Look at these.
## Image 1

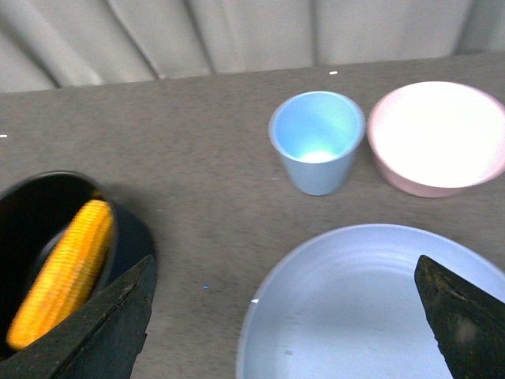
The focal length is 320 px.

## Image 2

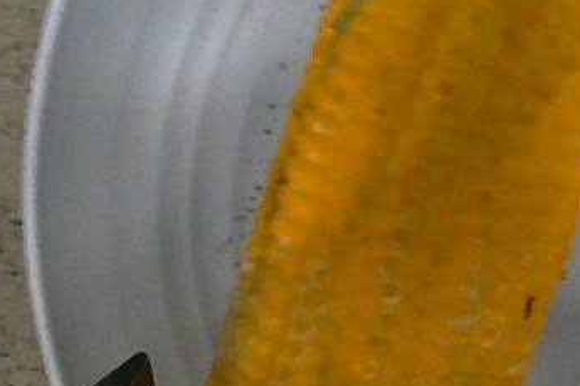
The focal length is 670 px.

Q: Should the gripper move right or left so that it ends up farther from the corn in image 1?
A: right
